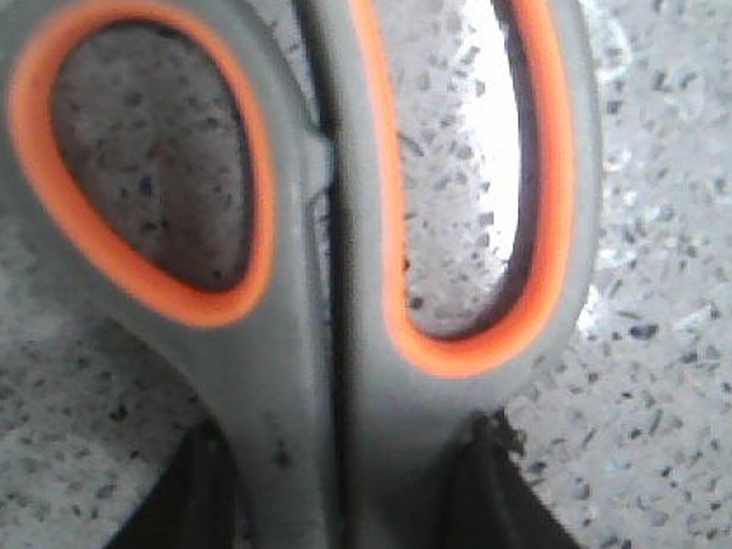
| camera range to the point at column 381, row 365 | 108 mm |
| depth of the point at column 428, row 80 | 115 mm |
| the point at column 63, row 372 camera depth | 121 mm |
